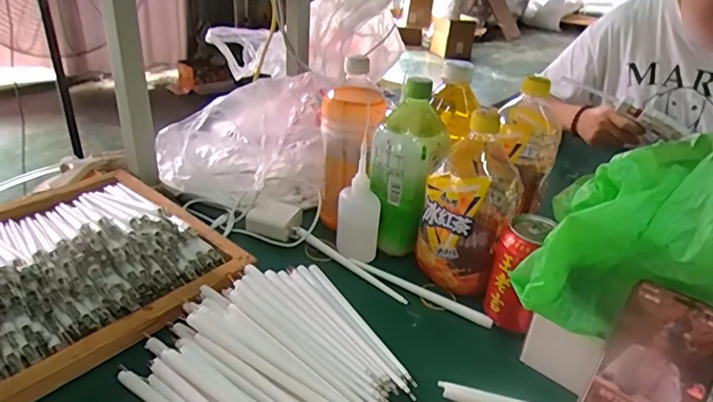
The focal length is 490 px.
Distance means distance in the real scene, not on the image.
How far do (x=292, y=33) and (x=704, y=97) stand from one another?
2.649 feet

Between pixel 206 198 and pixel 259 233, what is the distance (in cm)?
11.1

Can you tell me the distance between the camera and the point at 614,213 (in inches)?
14.41

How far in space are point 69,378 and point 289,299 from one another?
0.673 ft

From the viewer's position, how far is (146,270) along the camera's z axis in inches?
20.10

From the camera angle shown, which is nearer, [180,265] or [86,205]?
[180,265]

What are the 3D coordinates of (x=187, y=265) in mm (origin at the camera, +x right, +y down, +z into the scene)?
(-188, 71, 546)

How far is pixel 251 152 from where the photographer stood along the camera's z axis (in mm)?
698

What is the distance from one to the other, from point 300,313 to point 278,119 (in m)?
0.303

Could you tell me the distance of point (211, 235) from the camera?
601mm

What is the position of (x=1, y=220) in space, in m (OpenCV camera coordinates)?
(-0.426, 0.024, 0.591)

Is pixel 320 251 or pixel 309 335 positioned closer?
pixel 309 335

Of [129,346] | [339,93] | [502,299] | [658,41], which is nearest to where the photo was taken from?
[129,346]

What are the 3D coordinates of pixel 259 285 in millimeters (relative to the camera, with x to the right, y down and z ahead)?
(-103, 89, 522)

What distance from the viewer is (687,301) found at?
0.400 metres

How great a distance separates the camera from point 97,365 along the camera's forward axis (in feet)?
1.456

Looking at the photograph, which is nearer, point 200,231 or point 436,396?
point 436,396

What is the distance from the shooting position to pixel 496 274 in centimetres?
51.0

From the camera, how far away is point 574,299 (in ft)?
1.446

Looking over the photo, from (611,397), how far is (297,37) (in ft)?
2.592

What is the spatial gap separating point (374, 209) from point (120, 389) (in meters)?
0.315

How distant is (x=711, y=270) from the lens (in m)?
0.360

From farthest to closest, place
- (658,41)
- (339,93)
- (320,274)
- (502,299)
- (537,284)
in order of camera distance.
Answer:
1. (658,41)
2. (339,93)
3. (320,274)
4. (502,299)
5. (537,284)
